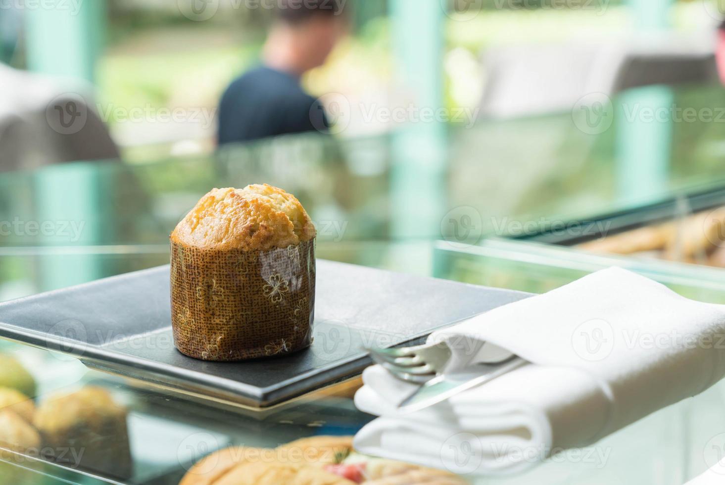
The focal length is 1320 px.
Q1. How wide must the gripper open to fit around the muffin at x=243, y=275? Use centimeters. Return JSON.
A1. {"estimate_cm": 7.6}

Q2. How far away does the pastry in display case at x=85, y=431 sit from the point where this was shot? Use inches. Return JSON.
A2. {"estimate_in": 24.4}

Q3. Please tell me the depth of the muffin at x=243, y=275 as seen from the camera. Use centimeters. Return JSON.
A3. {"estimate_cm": 69.0}

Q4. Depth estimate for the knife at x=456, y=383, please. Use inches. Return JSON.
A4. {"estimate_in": 23.8}

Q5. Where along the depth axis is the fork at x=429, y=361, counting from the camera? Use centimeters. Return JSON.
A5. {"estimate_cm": 61.7}

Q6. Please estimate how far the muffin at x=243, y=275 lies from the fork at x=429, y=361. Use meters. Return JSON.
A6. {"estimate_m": 0.125}

